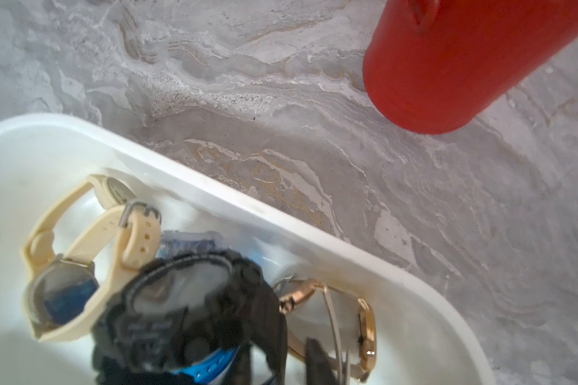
> Rotate this picture by 180°. Which side is the red pen cup seen at (461, 60) on relative to the chunky black digital watch seen at (176, 301), right or left?
left
> Which side of the image centre is crowded by the red pen cup seen at (461, 60), left or right?
right
